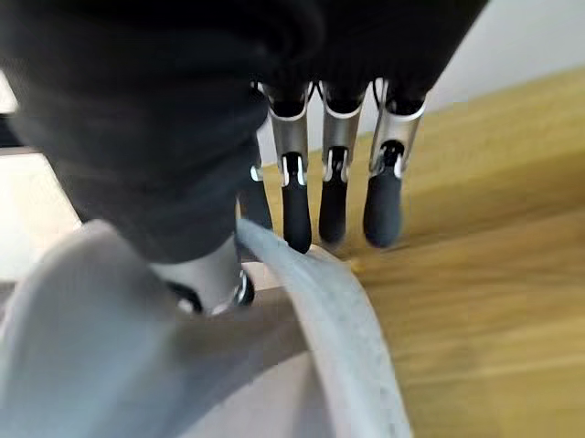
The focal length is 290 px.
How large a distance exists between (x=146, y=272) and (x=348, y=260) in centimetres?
10.6

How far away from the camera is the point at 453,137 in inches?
5.54

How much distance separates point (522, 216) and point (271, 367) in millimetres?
132

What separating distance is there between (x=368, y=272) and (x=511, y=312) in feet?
0.207

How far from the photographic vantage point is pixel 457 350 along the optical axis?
0.112 metres

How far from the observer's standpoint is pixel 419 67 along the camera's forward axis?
6.6 centimetres

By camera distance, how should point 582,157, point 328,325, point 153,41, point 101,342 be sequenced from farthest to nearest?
point 582,157, point 101,342, point 328,325, point 153,41

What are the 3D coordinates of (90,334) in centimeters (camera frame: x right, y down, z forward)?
(-6.8, 3.6, 10.3)

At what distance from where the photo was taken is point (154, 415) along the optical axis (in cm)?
11.2

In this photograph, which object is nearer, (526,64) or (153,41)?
(153,41)

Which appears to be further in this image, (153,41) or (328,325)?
(328,325)

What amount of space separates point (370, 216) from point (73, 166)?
10.0 cm

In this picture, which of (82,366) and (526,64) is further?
(526,64)

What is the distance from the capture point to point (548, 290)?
4.43 inches

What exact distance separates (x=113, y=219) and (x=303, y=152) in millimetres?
82

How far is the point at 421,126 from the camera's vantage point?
142 millimetres

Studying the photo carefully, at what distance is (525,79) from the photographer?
135 millimetres

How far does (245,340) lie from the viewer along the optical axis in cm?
11.9

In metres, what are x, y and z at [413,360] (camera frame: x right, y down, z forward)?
(0.055, 0.052, 0.118)

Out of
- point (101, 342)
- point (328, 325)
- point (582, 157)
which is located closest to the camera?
point (328, 325)

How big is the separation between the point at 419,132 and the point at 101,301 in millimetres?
160

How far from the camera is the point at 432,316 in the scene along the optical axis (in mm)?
129

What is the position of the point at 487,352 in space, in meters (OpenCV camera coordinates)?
(0.077, 0.044, 0.106)
